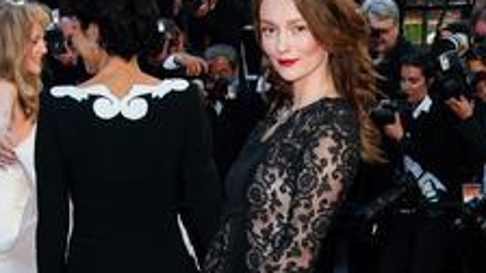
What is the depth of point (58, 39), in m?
9.10
